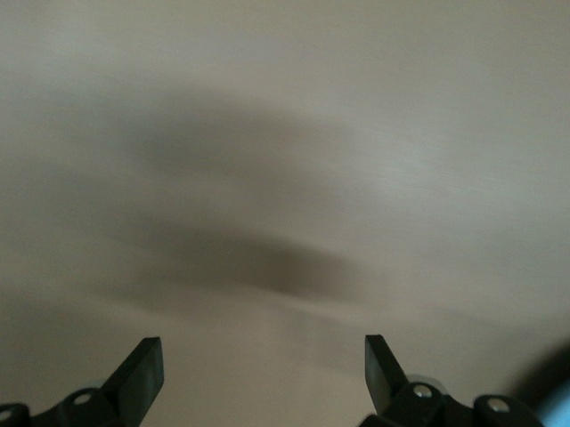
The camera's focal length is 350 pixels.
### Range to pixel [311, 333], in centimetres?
22.4cm

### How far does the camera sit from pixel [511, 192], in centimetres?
20.3cm

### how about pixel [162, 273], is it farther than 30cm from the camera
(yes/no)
no

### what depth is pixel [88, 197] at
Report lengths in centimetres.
21.7cm

